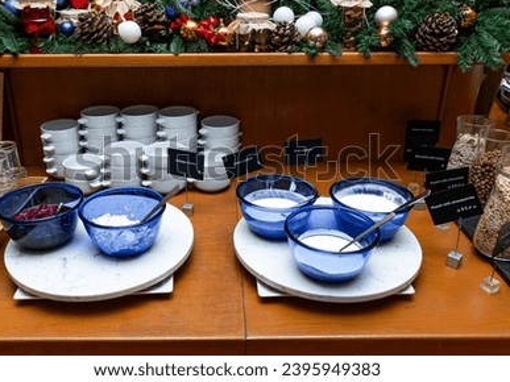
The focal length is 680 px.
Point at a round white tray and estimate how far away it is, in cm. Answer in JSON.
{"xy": [356, 290], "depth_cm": 136.7}
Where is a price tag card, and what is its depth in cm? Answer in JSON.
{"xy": [453, 204], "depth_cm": 147.3}
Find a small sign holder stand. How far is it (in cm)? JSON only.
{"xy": [455, 253], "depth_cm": 151.1}
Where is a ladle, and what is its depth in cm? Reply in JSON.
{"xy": [388, 218], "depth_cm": 141.9}
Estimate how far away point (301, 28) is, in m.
1.62
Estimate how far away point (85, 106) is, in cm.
193.3
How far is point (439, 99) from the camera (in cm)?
194.3
